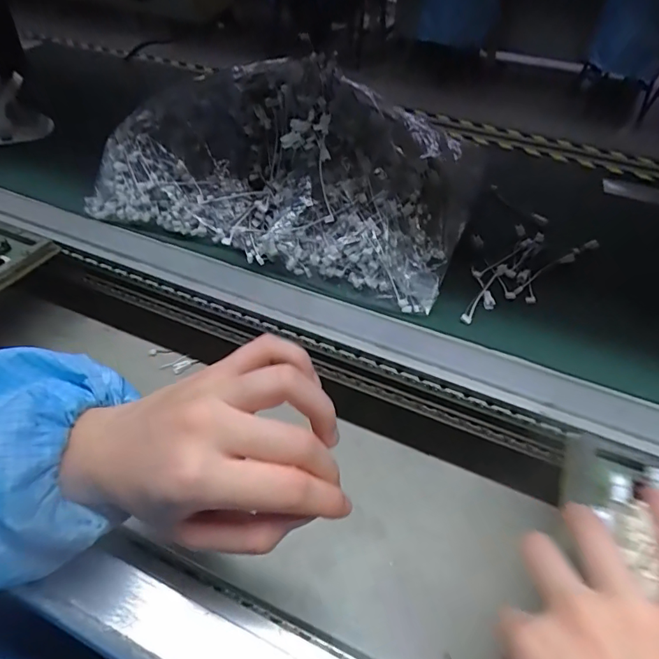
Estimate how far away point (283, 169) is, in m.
0.450
